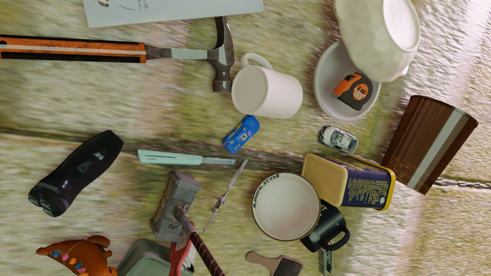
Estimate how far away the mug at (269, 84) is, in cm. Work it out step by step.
Edges: (231, 89), (302, 89)
True span across the line of sight ≈ 11.4 cm
Span in the image = 302 - 231 = 71 px
Focal length ≈ 350 px
Distance from the camera = focal length × true span / span in the image = 350 × 11.4 / 71 = 56.2 cm
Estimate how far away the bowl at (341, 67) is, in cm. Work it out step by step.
Edges: (319, 58), (368, 111)
True span across the line of sight ≈ 13.3 cm
Span in the image = √((368 - 319)² + (111 - 58)²) = 72 px
Distance from the camera = focal length × true span / span in the image = 350 × 13.3 / 72 = 64.7 cm
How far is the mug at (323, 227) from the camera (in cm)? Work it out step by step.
Edges: (335, 206), (312, 252)
True span across the line of sight ≈ 9.5 cm
Span in the image = √((335 - 312)² + (252 - 206)²) = 51 px
Distance from the camera = focal length × true span / span in the image = 350 × 9.5 / 51 = 65.2 cm
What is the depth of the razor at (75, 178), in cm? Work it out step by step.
Edges: (114, 133), (41, 207)
True span across the line of sight ≈ 14.4 cm
Span in the image = √((114 - 41)² + (207 - 133)²) = 104 px
Distance from the camera = focal length × true span / span in the image = 350 × 14.4 / 104 = 48.5 cm
